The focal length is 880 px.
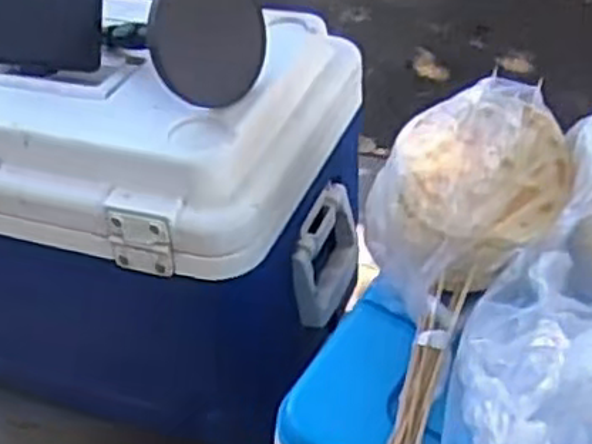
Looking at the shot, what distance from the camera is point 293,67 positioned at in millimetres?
788

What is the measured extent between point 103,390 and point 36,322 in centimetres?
9.8

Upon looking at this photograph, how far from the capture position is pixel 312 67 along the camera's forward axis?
800 mm

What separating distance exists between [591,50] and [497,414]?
1641mm

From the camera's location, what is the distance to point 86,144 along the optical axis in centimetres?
69.4

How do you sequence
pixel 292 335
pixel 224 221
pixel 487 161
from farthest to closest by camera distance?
pixel 292 335
pixel 224 221
pixel 487 161

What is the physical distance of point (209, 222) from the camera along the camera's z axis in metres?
0.670

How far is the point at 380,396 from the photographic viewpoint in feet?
1.923

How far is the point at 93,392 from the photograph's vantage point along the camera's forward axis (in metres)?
0.877

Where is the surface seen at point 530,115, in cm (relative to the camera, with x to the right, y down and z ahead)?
(15.9, -7.3, 62.3)

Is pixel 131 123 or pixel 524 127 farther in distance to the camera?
pixel 131 123

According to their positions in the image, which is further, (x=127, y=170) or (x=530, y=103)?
(x=127, y=170)

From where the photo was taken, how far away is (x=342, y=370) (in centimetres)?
60.4

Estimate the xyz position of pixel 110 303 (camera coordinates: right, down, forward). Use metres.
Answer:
(-0.185, 0.081, 0.864)

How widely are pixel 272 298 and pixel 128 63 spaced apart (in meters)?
0.252

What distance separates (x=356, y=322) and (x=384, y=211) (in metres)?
0.081

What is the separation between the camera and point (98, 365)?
873mm

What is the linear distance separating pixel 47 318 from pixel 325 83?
14.27 inches

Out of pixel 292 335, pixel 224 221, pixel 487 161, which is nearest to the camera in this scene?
pixel 487 161

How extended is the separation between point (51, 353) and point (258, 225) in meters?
0.319

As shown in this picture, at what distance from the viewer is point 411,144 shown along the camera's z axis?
2.040 ft

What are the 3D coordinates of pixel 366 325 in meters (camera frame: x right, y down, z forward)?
(0.049, 0.073, 0.626)
